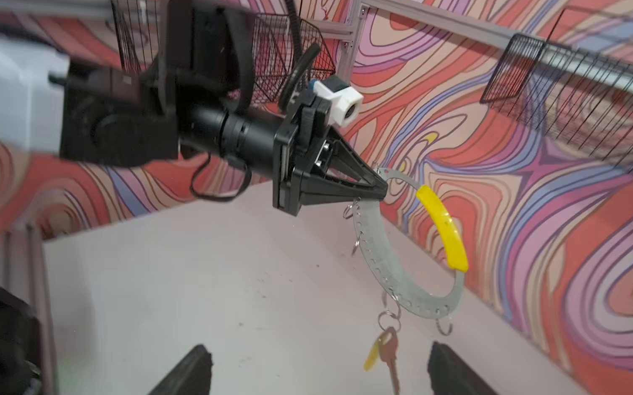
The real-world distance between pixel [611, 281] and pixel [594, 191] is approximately 15.1 cm.
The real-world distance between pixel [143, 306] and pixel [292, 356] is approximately 25.9 cm.
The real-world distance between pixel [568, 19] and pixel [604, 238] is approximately 35.2 cm.
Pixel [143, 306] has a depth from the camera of 46.7 cm.
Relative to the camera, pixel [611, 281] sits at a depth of 49.4 cm.
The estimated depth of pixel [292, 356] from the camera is 45.6 cm.
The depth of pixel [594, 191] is 49.0 cm.
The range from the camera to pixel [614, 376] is 51.3 cm.
